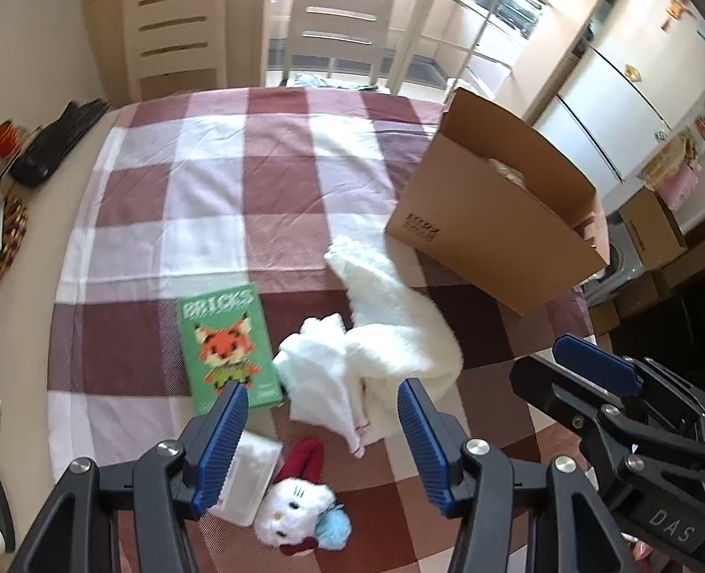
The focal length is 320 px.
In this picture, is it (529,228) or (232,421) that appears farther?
(529,228)

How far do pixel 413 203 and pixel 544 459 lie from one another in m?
0.373

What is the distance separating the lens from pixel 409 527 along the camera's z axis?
280mm

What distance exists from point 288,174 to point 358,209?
117 millimetres

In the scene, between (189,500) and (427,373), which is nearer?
(189,500)

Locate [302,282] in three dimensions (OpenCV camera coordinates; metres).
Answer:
(-0.060, -0.005, 0.380)

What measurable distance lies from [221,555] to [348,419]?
21.6 centimetres

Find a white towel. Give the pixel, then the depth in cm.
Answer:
[384, 351], 31.5 cm

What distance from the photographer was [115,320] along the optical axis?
0.313 m

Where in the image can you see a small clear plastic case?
(249,477)

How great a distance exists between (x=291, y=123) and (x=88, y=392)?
20.07 inches

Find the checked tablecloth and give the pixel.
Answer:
(208, 201)

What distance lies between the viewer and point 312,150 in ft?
1.548

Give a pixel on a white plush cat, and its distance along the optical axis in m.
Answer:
(293, 513), 0.213 m

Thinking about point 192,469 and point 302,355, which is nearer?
point 192,469

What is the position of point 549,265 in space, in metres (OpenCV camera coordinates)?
(0.229, -0.027, 0.317)

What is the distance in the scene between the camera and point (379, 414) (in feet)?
0.990

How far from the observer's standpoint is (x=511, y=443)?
0.327 m

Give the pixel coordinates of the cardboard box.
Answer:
(492,227)

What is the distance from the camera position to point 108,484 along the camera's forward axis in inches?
2.07

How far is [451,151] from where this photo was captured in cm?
29.0

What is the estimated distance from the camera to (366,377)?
0.311 metres
